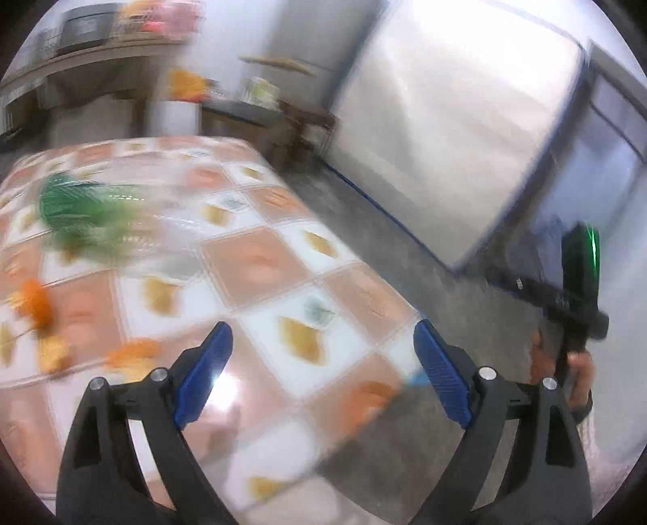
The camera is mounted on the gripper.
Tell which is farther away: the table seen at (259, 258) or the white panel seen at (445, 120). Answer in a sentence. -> The more distant is the white panel.
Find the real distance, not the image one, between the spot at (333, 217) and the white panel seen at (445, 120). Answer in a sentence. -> I get 89.9 cm.
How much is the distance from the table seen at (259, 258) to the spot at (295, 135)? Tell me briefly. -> Roughly 128.2 cm.
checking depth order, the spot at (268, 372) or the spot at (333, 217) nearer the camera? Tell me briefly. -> Closer: the spot at (268, 372)
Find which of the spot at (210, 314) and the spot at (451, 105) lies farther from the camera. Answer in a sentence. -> I think the spot at (451, 105).
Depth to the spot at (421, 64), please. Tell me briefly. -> Approximately 115.8 cm.
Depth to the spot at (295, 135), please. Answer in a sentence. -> It's roughly 132.1 cm from the lens.
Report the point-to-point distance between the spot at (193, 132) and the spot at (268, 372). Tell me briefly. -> roughly 177.8 cm
